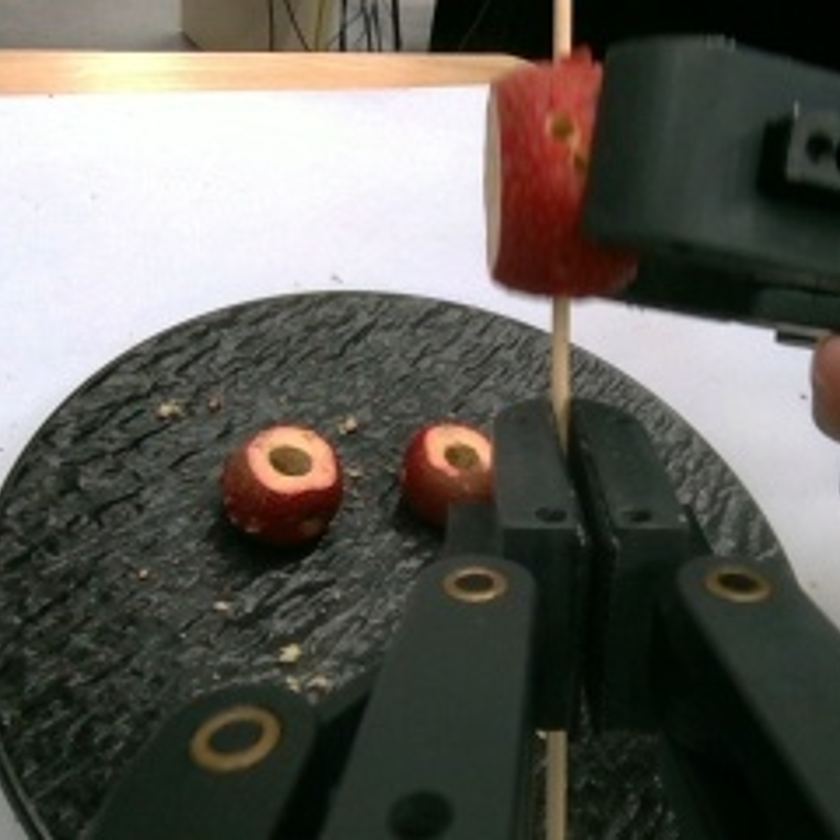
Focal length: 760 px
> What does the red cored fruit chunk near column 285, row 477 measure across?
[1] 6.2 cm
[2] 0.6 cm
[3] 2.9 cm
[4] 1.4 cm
3
